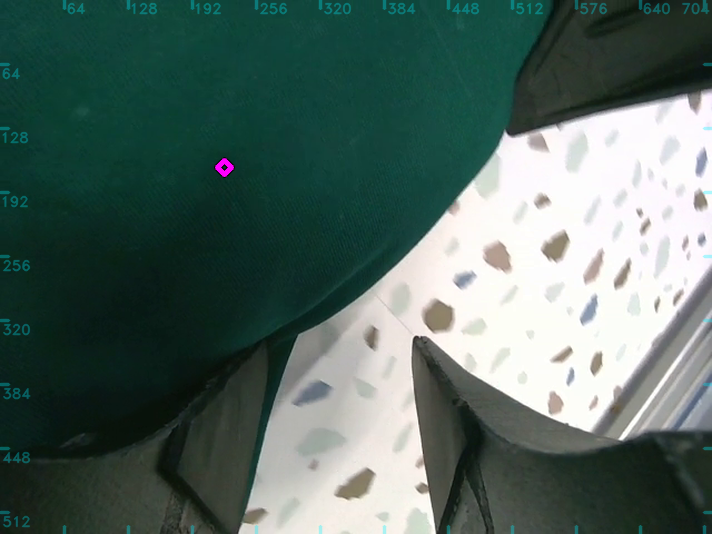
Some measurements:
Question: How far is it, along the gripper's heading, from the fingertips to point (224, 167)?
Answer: 0.9 cm

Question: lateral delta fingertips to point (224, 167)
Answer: 2.6 cm to the left

